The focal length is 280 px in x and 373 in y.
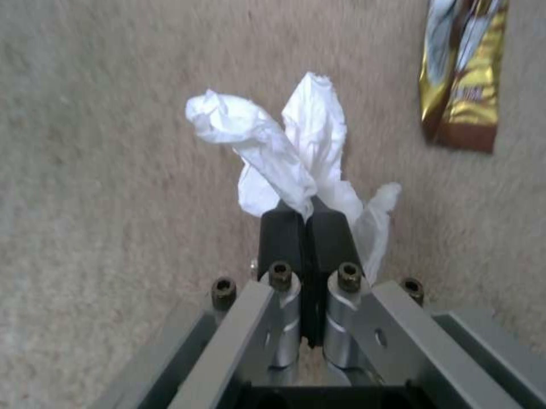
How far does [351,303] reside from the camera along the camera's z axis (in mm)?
93

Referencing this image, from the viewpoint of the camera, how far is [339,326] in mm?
98

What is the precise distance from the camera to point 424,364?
0.063m

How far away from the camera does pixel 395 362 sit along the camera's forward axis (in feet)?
0.238
